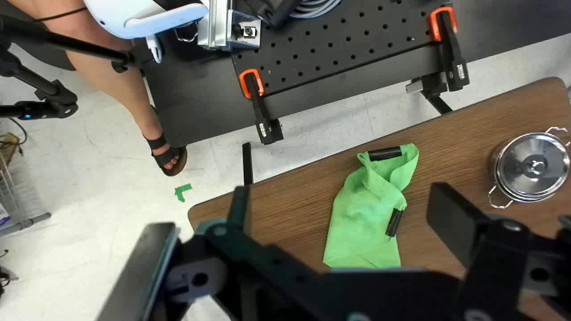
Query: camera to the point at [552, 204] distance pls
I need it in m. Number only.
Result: 0.508
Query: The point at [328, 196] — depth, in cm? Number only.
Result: 55.4
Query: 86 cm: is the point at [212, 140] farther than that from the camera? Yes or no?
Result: Yes
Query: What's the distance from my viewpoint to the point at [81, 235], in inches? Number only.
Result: 57.3
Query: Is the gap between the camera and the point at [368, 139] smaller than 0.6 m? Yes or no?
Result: No
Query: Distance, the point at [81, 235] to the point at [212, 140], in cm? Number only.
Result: 74.3
